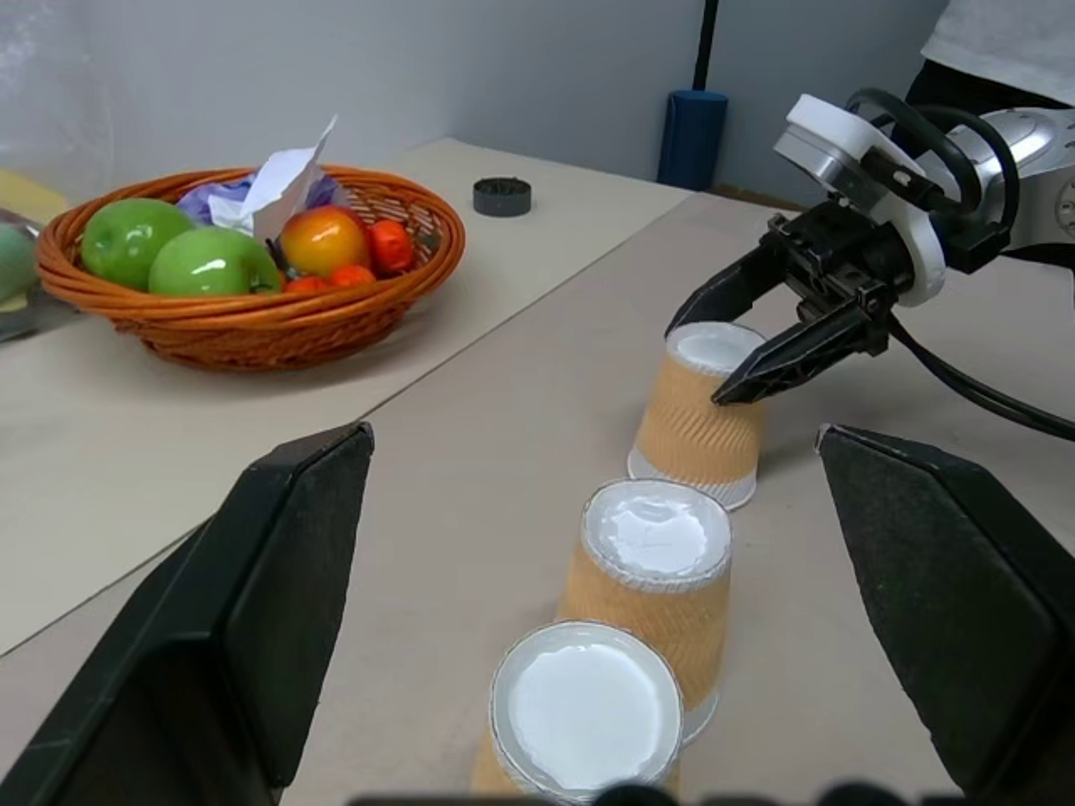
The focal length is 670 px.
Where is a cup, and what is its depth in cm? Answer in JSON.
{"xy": [696, 444], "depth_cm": 32.9}
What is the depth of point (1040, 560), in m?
0.064
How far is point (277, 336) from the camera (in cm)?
39.1
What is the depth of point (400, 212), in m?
0.560
